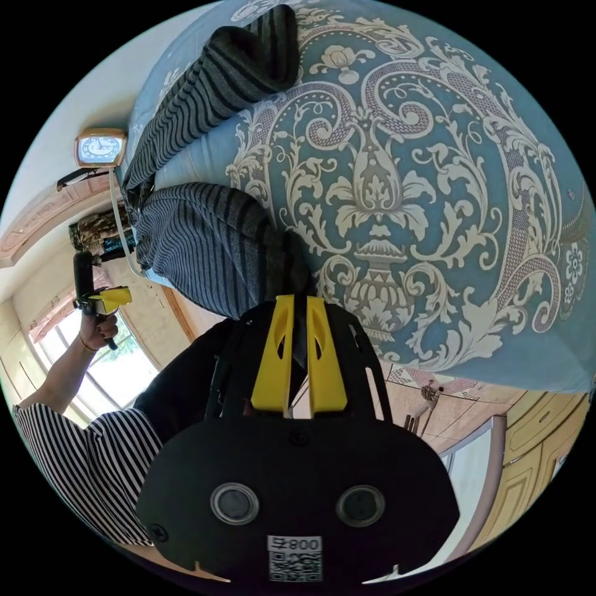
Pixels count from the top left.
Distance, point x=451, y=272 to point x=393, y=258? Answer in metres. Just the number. 0.042
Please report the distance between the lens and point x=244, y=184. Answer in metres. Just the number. 0.151
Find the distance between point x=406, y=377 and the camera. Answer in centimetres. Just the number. 76.5
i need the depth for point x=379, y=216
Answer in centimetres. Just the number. 10.3
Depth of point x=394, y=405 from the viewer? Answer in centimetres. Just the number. 87.5
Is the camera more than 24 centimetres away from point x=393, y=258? No
